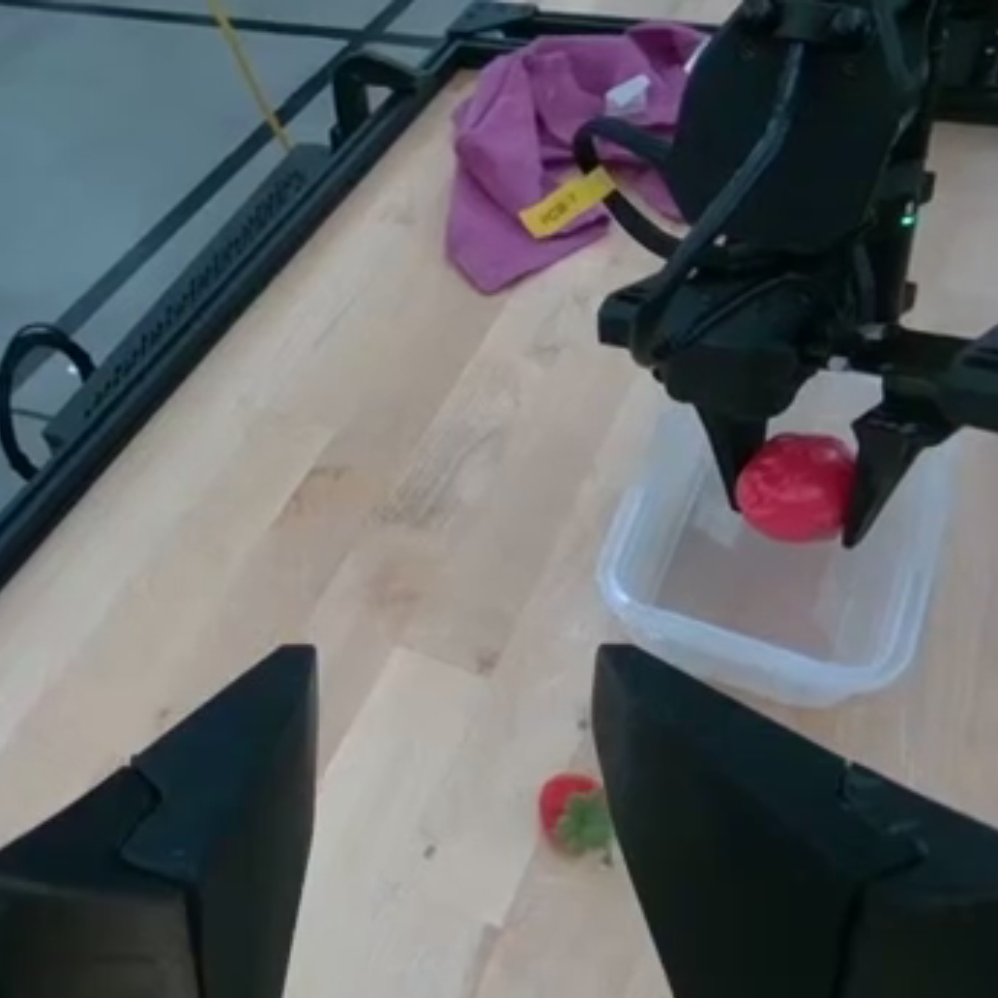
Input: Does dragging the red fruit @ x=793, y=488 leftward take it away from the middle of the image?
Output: No.
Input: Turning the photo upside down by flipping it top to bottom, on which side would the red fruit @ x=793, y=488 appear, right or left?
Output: Right.
